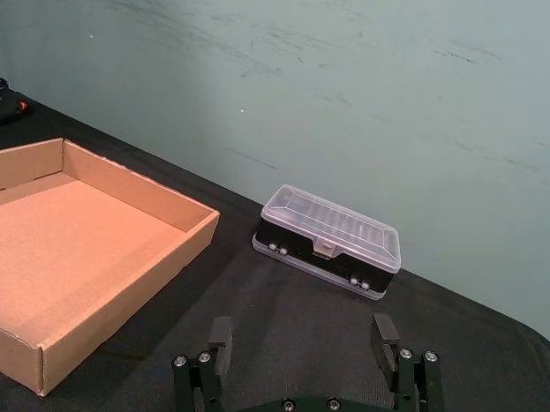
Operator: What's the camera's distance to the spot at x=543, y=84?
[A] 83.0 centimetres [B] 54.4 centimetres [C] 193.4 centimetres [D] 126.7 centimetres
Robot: [B]
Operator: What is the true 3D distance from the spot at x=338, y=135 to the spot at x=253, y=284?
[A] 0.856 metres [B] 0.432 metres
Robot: [B]
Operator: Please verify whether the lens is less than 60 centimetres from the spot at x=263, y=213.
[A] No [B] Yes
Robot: [B]
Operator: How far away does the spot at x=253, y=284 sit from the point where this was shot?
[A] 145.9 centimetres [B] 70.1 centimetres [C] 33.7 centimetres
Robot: [C]
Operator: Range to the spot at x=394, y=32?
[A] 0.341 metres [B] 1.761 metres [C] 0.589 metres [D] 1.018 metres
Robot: [C]
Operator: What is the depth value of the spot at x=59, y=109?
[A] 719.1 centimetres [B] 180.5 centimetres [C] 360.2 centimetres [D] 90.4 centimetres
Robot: [D]
